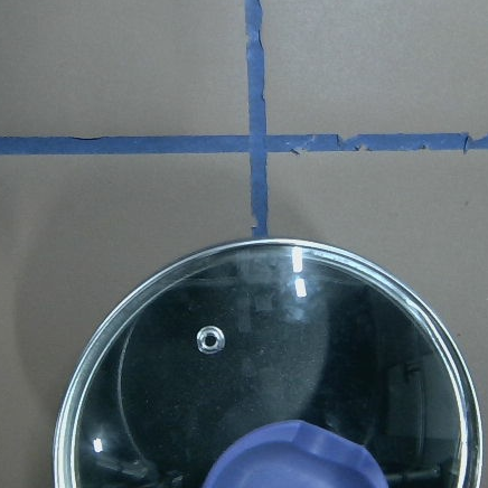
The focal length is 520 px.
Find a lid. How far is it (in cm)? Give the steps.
Pixel: (259, 364)
Edges: (80, 363), (462, 363)
Apparent span = 462 − 80 = 382 px
Physical span ≈ 17.3 cm
Depth = focal length × physical span ÷ apparent span = 520 × 17.3 ÷ 382 = 23.5 cm
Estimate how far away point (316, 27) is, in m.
0.300
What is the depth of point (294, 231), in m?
0.301
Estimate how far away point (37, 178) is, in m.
0.288
